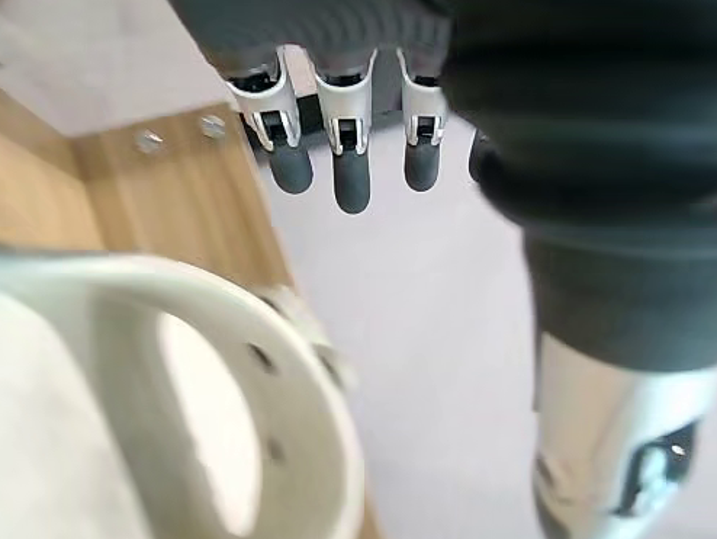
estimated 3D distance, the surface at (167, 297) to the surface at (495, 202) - 101 mm
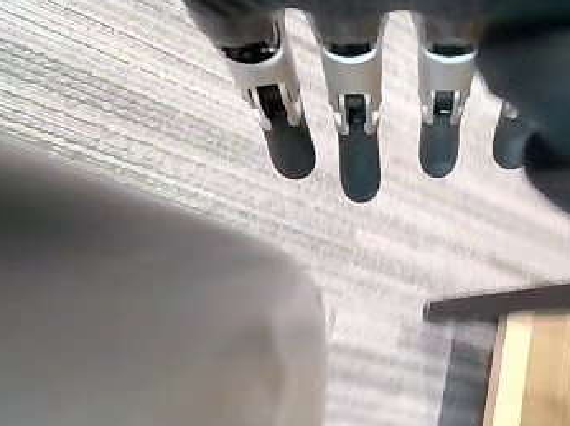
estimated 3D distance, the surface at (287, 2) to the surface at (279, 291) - 370 mm
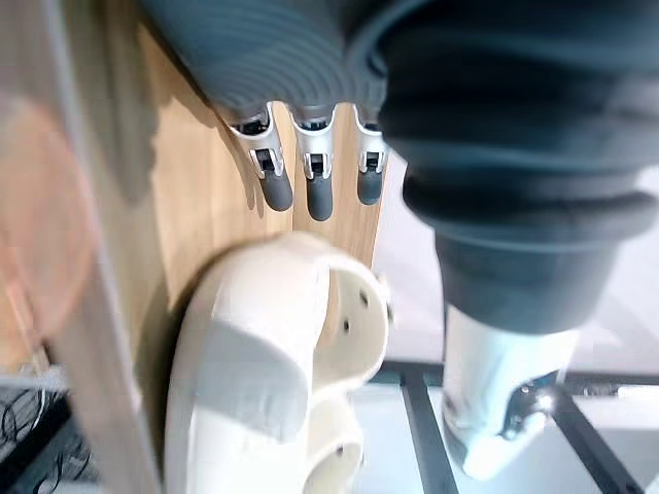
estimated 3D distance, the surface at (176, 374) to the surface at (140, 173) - 44 mm
